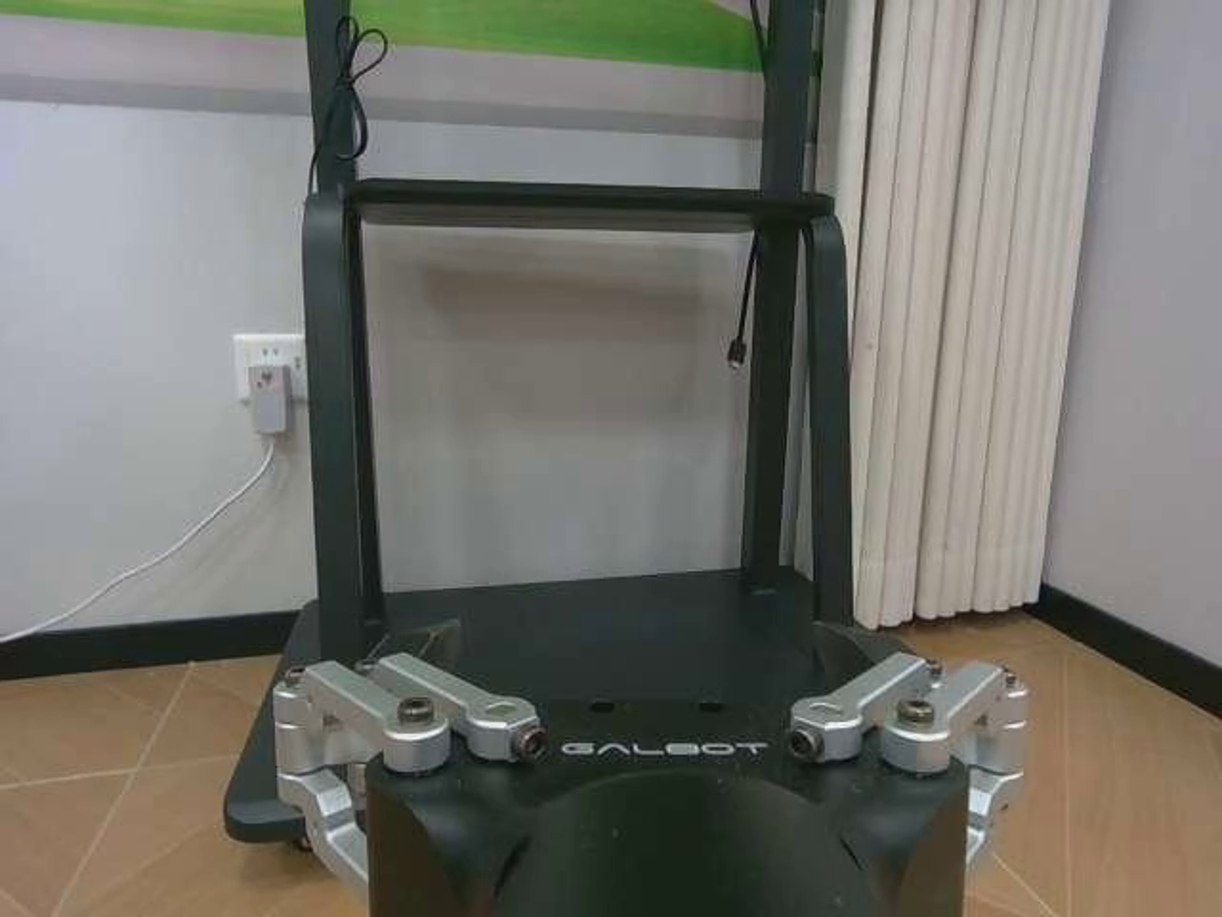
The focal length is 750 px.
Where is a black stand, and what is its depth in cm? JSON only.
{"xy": [715, 612], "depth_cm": 97.1}
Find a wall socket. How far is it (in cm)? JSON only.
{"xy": [252, 348], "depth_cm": 92.2}
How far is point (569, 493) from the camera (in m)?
1.076
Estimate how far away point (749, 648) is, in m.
0.879
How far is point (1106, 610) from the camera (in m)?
1.041
